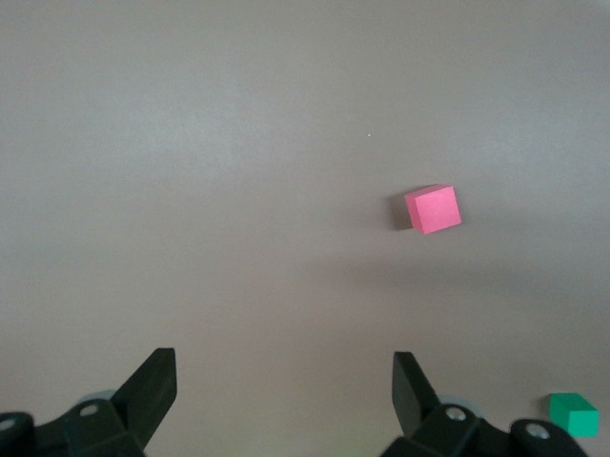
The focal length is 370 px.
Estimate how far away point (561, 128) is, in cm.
59.2
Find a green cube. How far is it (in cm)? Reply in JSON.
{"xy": [573, 413], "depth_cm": 62.8}
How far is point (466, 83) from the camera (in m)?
0.581
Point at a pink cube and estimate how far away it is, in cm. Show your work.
Position in the image: (433, 205)
Edge pixels: (409, 215), (456, 201)
Apparent span = √((456 − 409)² + (215 − 201)²) = 49 px
Real span ≈ 7.1 cm
Distance from the camera = focal length × real span / apparent span = 370 × 7.1 / 49 = 53.6 cm
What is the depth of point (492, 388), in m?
0.670
